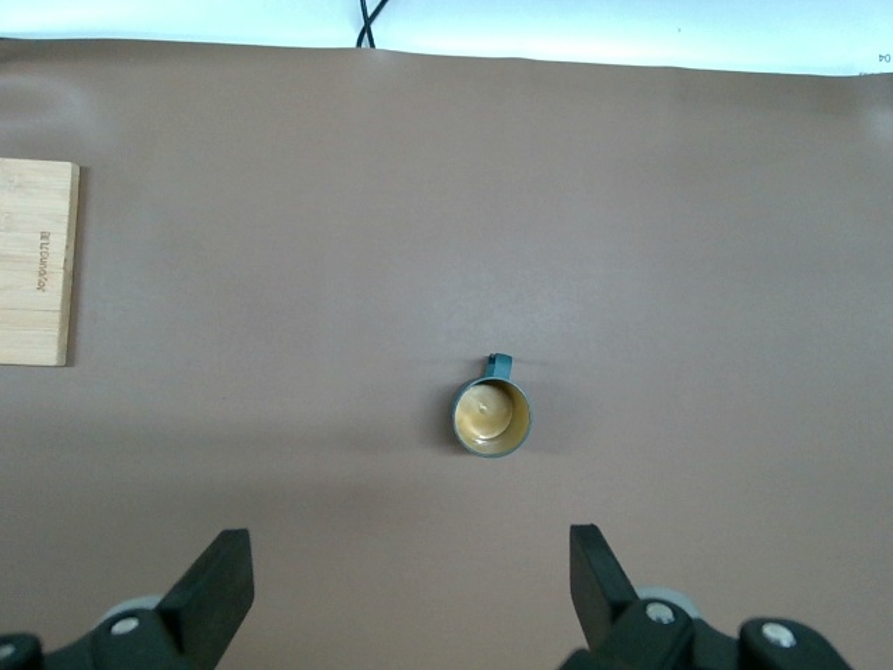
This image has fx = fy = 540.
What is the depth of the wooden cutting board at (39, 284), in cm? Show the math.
True size ≈ 23.6 cm
Opposite edges: (39, 161), (39, 365)
Size in pixels = 365 − 161 = 204 px
Depth = focal length × true size ÷ size in pixels = 540 × 23.6 ÷ 204 = 62.5 cm
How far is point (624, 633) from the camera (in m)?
0.10
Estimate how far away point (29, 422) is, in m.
0.62
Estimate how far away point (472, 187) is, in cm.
65.7
